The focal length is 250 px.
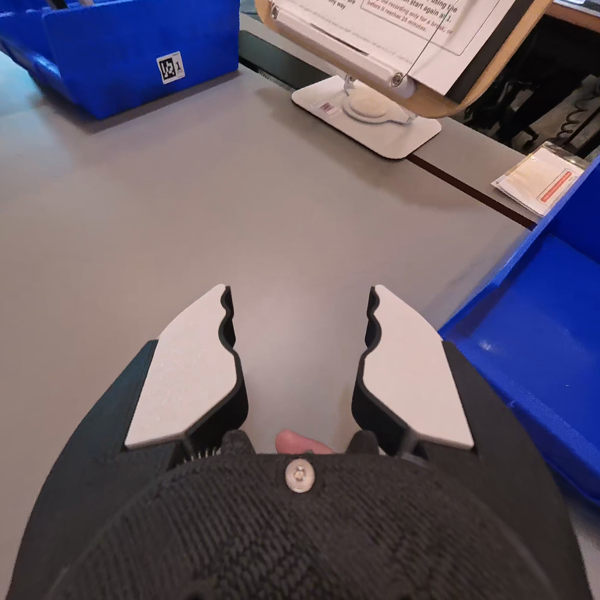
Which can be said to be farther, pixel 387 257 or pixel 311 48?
pixel 311 48

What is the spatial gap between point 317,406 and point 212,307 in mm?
136

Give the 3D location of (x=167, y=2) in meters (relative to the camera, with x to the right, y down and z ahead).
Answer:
(-0.166, -0.373, 0.316)

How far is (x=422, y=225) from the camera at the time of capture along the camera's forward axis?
12.34 inches

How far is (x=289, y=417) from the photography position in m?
0.195

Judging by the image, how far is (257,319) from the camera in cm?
23.1

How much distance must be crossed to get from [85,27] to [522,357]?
1.868ft

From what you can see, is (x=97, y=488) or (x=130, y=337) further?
(x=130, y=337)

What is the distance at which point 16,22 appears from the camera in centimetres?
35.0

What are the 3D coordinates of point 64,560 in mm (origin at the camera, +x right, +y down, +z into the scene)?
(-40, 44, 42)

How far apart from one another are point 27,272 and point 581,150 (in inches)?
84.31

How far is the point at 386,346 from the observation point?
0.086m

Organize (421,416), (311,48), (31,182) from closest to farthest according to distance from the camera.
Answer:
(421,416), (31,182), (311,48)

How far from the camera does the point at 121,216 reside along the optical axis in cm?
27.0

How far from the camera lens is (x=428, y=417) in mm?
65

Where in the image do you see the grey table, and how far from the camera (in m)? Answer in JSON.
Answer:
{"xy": [227, 195], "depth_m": 0.302}

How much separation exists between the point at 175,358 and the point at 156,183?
0.298 m

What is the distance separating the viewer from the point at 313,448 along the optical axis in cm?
18.2
